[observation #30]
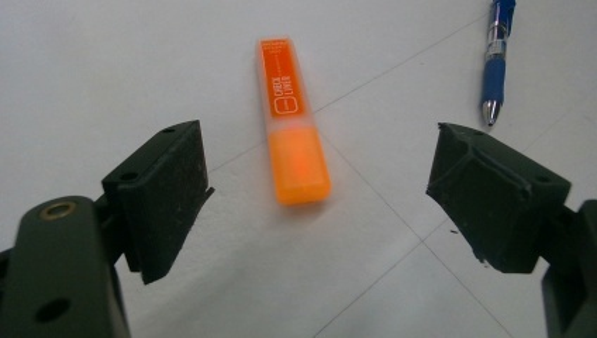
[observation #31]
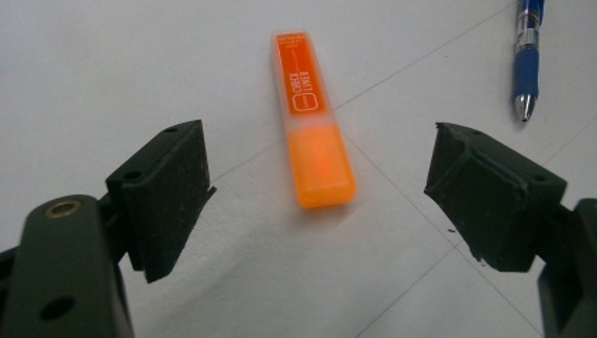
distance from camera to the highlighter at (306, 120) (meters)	0.147
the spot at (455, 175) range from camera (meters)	0.089
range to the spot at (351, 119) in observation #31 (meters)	0.170
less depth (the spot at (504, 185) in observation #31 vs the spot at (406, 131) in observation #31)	spot at (504, 185) in observation #31
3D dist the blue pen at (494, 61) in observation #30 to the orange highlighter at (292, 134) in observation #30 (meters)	0.150
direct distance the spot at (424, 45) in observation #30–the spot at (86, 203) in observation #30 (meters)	0.225
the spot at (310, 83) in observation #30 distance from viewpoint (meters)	0.195
